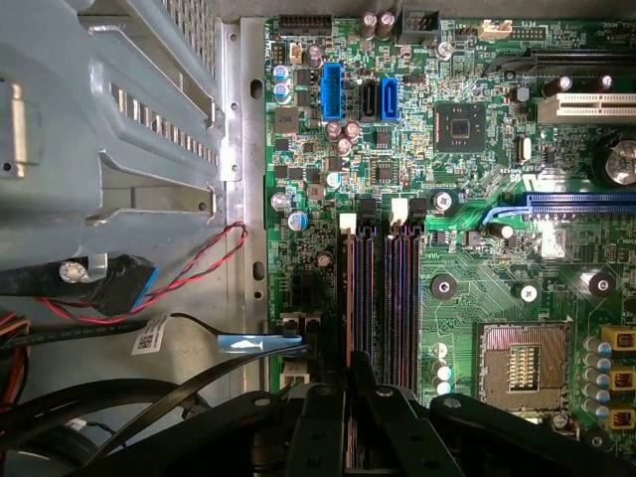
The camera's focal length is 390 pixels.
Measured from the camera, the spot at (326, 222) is 175 millimetres away.
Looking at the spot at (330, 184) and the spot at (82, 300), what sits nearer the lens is the spot at (82, 300).
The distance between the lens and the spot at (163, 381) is 169 millimetres.
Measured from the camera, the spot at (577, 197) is 171 millimetres away.
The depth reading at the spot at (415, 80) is 171 millimetres.
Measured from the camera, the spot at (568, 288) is 181 millimetres away.
